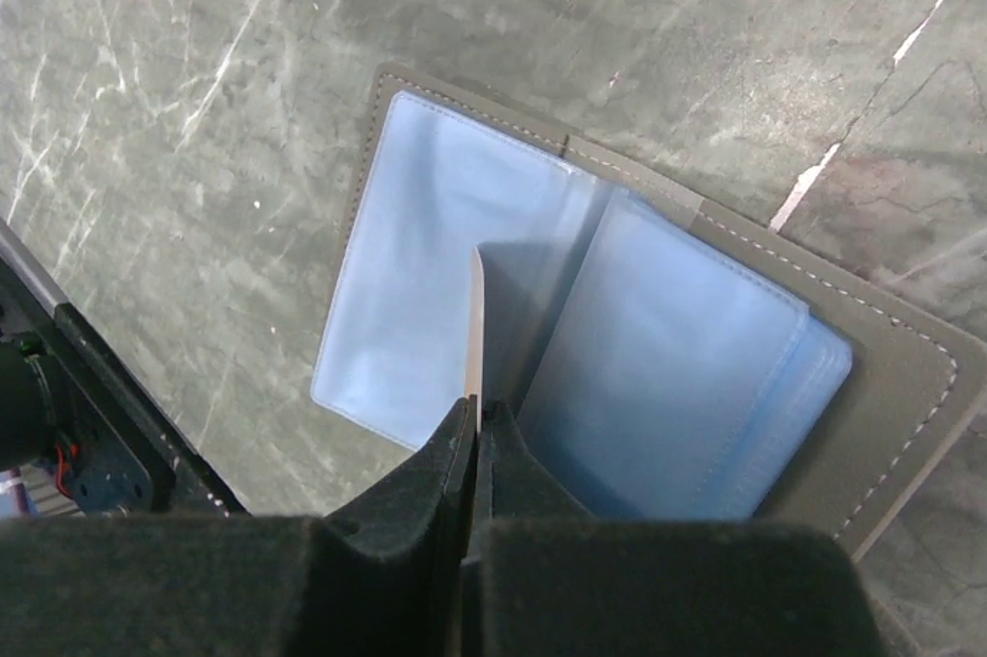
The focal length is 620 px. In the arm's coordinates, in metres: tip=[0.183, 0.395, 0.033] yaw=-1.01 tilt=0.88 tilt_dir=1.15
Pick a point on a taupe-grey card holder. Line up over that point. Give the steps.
Taupe-grey card holder: pixel (923, 374)
Spot straight below the gripper: (534, 391)
Offset right in the picture ~ 0.087 m
Offset up in the picture ~ 0.016 m
Picture right, in the arm's axes = (cos(yaw), sin(yaw)) = (cos(-1.01), sin(-1.01)) = (0.532, -0.847)
Picture up, in the arm's axes = (-sin(yaw), cos(yaw)) = (0.847, 0.532)
Move = offset right * picture right + offset up * picture up = 0.087 * (0.532, -0.847) + 0.016 * (0.847, 0.532) = (0.060, -0.065) m
New position = tip + move = (0.183, 0.395) + (0.060, -0.065) = (0.243, 0.330) m
Length of the move = sqrt(0.060**2 + (-0.065)**2) = 0.088 m
Already lined up (within 0.02 m)? 0.088 >= 0.02, so no
